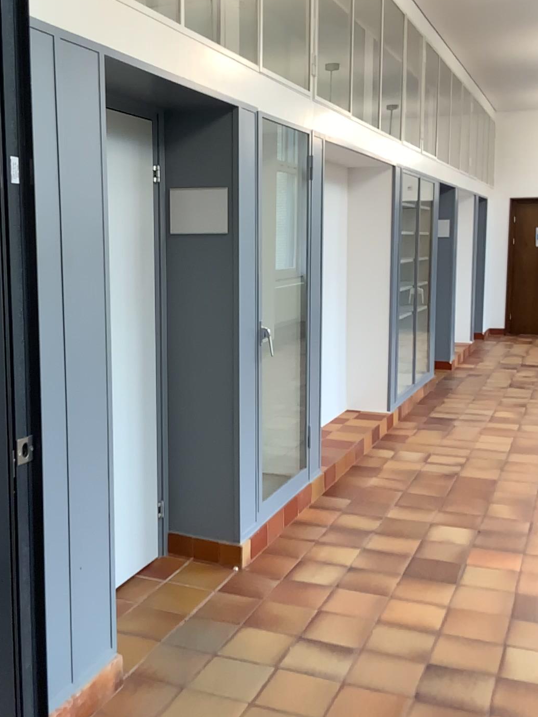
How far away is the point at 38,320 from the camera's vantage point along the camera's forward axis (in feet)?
7.92

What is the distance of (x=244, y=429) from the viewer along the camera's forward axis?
154 inches

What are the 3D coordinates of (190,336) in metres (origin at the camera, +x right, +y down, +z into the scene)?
(-0.38, -0.11, 3.92)

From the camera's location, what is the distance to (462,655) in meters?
3.16

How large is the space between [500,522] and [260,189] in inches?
88.0

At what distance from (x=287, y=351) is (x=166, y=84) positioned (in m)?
1.93

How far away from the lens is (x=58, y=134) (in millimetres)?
2431

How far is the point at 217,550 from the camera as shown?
13.3 feet

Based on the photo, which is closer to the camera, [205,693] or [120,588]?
[205,693]

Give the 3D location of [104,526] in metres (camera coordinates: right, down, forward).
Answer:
(-0.54, 0.55, 2.70)

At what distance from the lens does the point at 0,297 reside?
148 cm

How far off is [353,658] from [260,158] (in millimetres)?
2534

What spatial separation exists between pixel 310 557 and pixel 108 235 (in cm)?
183

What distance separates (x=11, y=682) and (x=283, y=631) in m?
1.90

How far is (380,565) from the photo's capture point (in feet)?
13.1

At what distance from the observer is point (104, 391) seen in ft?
8.76

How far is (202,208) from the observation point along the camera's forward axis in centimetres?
384

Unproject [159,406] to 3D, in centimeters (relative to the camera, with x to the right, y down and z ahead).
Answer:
(-53, 23, 396)

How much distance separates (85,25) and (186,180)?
4.47ft
